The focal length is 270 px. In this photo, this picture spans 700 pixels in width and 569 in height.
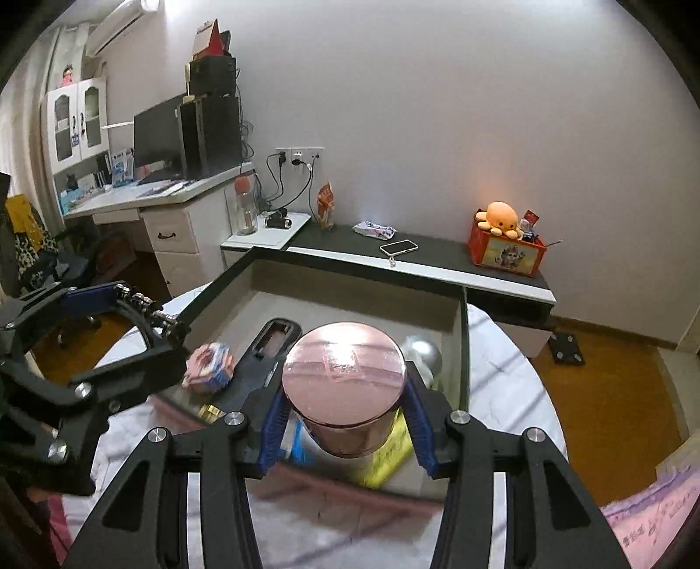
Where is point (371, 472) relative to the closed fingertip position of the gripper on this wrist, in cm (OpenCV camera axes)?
(1.9, 9.5, 4.6)

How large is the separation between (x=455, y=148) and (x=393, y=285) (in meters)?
1.00

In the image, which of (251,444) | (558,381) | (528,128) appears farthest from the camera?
(558,381)

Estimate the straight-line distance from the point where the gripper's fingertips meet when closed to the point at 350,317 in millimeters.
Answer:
195

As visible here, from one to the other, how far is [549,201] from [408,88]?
0.83 m

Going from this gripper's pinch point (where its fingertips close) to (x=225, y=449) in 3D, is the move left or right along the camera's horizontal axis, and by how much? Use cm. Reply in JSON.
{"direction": "left", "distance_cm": 3.5}

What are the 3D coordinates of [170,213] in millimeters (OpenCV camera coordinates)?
(-671, -331, 845)

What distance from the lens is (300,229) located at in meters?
1.25

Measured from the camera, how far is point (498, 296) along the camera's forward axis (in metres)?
0.94

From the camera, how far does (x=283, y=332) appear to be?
282mm

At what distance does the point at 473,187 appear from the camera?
1050mm

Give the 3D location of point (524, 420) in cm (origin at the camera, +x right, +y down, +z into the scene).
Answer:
(17.9, 12.0, 20.6)

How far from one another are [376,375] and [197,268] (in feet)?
3.63

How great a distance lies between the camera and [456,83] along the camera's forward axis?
777 millimetres

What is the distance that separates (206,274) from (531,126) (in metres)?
1.56

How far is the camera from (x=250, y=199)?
1057mm

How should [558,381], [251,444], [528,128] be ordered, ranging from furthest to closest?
[558,381]
[528,128]
[251,444]

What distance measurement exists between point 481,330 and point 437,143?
39.36 inches

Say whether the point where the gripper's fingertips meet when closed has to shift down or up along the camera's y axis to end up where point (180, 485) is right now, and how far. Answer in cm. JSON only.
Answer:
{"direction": "down", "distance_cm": 2.1}

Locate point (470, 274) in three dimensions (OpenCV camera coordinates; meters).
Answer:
(0.501, -0.102, 0.996)

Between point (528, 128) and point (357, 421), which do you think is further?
point (528, 128)

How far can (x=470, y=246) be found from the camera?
1.15 metres

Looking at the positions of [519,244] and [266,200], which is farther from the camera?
[266,200]

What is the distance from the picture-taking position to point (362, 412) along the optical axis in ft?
0.29

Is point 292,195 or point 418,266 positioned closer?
point 418,266

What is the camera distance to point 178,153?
1.05 meters

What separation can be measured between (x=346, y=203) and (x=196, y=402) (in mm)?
1181
